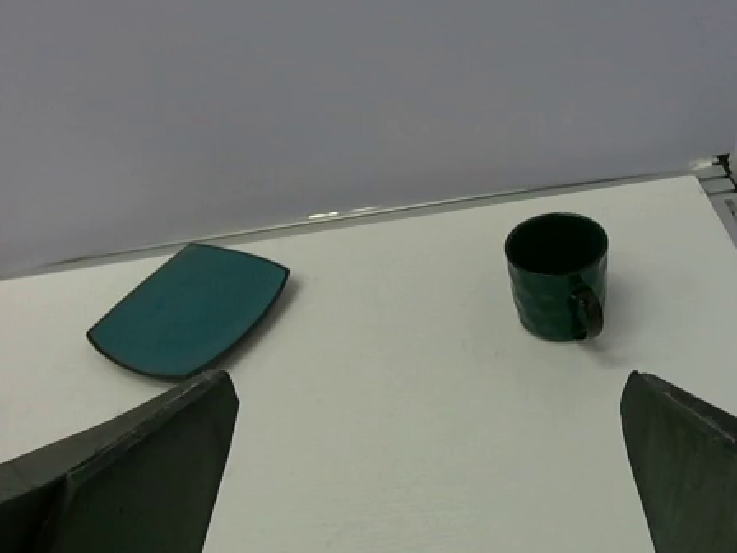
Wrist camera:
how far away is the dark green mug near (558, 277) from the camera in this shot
Approximately 52.0 centimeters.

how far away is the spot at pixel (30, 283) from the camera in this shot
Approximately 86.9 centimeters.

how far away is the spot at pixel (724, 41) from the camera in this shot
Approximately 65.2 centimeters.

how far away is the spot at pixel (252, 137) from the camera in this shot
Approximately 77.8 centimeters.

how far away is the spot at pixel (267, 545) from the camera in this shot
Approximately 49.0 centimeters.

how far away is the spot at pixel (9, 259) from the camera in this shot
Approximately 92.9 centimeters.

